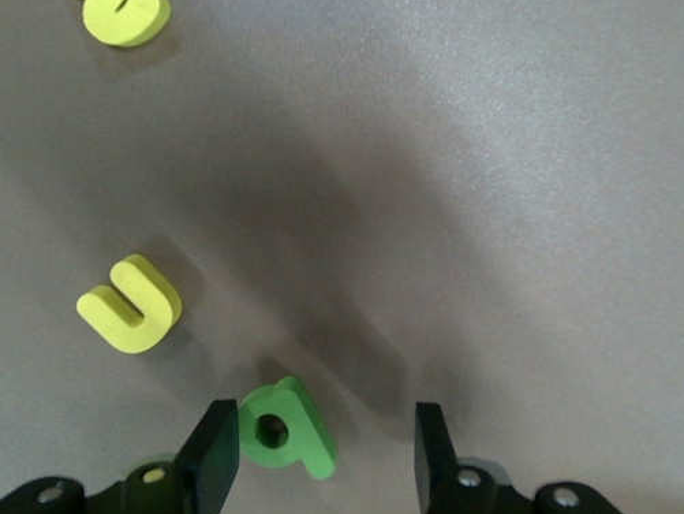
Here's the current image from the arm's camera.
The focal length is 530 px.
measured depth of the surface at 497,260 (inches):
6.0
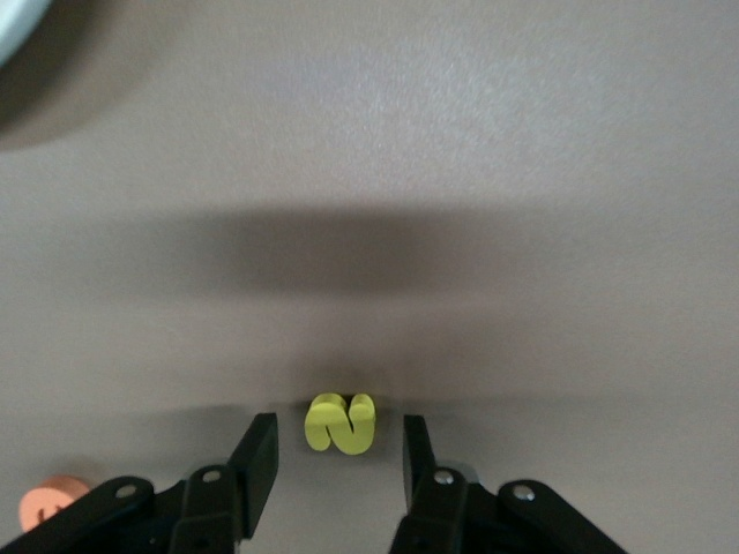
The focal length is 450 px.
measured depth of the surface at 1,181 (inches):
6.1
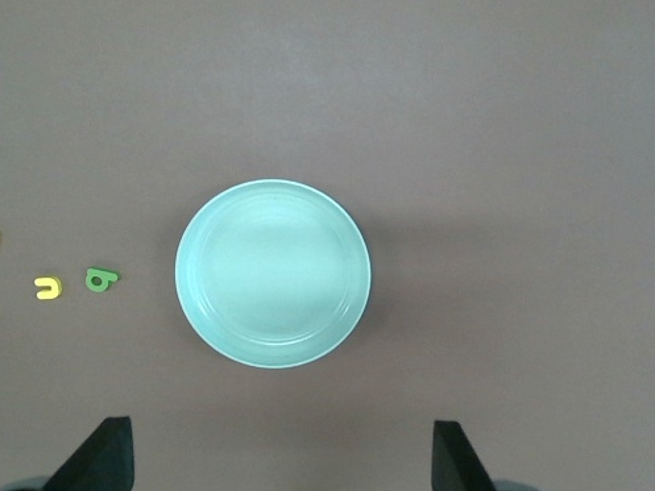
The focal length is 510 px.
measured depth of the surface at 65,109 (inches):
20.0
